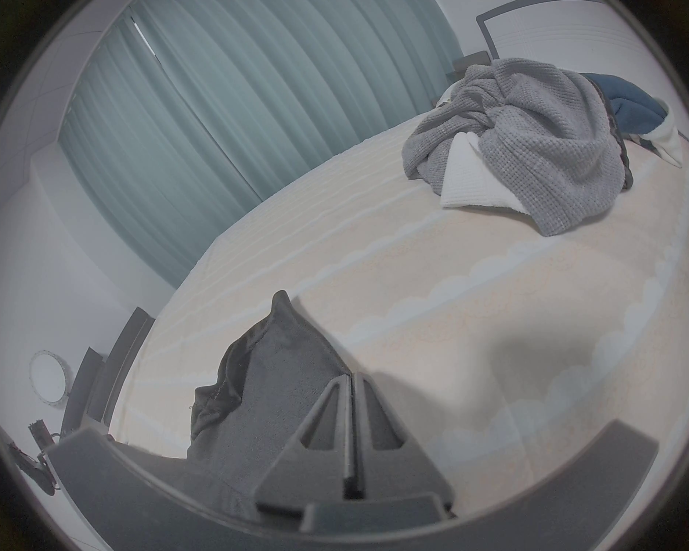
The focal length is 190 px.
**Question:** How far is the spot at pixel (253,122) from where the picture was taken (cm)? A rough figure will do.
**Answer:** 91 centimetres

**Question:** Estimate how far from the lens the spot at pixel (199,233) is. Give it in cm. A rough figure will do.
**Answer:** 137 centimetres

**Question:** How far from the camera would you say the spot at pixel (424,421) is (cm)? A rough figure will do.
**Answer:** 7 centimetres

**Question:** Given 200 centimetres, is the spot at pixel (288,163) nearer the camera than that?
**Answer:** yes

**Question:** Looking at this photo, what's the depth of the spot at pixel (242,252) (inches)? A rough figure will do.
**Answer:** 16 inches

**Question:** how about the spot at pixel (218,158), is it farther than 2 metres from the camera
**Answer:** no

